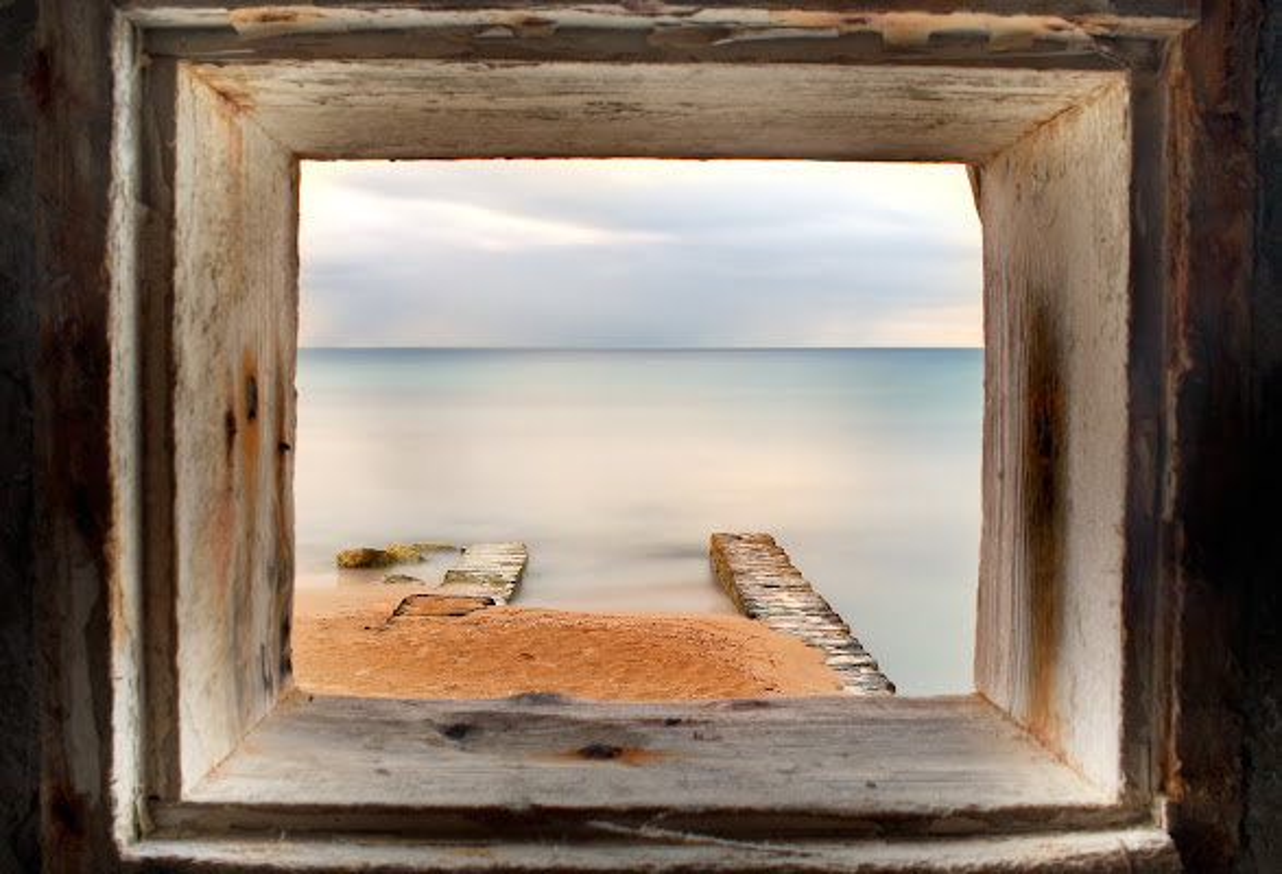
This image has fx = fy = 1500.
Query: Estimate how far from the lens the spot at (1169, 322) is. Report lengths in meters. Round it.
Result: 1.06
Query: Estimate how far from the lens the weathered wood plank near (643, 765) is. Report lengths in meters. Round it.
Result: 1.12
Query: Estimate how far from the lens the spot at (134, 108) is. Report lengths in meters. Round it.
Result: 1.06
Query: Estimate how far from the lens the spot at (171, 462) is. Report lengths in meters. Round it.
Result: 1.07
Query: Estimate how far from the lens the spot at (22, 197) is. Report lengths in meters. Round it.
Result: 1.05
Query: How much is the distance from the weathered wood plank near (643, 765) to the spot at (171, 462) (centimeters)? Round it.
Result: 41
